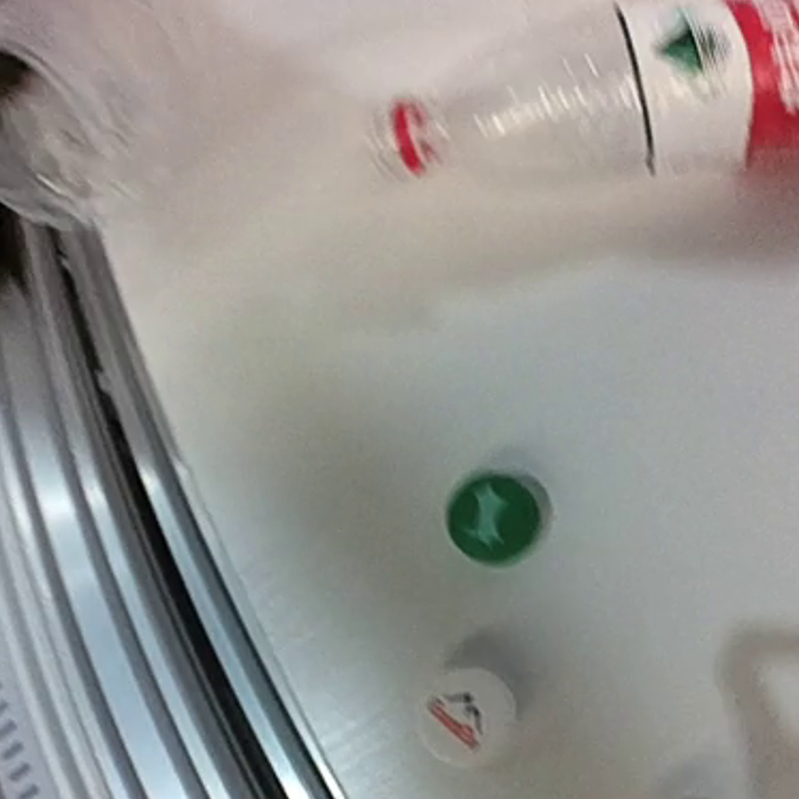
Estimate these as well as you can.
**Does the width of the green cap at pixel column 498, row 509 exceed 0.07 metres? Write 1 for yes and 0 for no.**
0

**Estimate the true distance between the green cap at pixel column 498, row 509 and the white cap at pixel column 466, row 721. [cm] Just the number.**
6.9

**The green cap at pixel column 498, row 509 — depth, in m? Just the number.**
0.236

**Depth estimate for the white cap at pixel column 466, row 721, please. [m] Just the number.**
0.223

